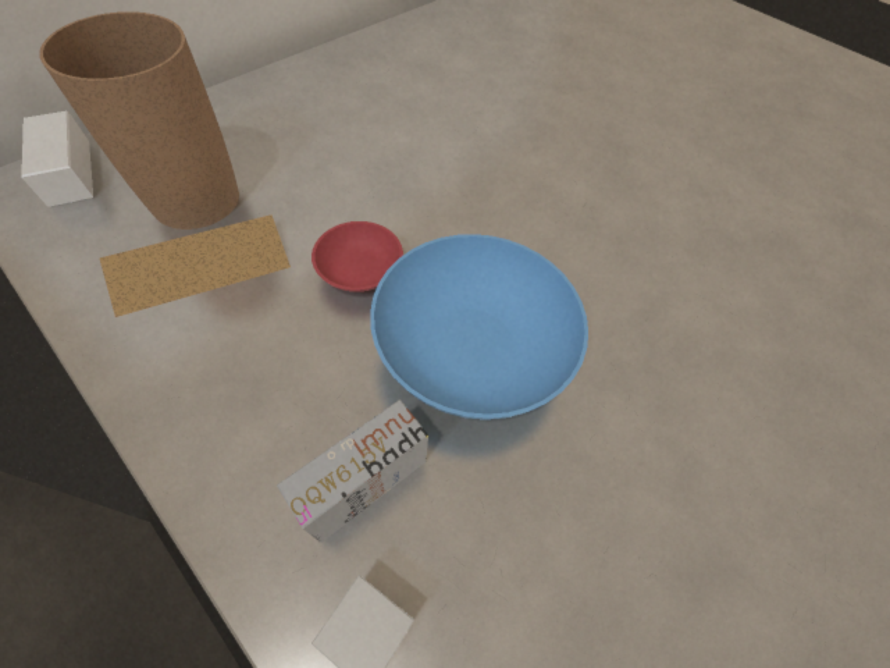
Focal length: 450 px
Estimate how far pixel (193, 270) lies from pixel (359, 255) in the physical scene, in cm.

14.7

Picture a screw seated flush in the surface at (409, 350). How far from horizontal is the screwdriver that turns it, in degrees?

56

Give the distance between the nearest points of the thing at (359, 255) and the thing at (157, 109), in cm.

10.7

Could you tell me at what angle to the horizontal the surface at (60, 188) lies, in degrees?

90

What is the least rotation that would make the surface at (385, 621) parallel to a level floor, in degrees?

0

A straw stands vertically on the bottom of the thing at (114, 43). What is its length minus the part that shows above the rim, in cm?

14.3

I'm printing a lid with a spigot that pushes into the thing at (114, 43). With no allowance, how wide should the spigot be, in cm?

9.3

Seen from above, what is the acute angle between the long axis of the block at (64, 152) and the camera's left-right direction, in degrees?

66

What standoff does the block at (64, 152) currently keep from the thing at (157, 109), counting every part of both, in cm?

5.2

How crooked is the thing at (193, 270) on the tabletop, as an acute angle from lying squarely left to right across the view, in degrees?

25

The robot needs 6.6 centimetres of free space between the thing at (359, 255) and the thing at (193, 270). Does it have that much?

No

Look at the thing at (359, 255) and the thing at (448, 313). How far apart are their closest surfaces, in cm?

1.4

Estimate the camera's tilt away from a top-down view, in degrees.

32

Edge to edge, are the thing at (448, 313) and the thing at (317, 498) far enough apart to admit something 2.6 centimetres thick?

No

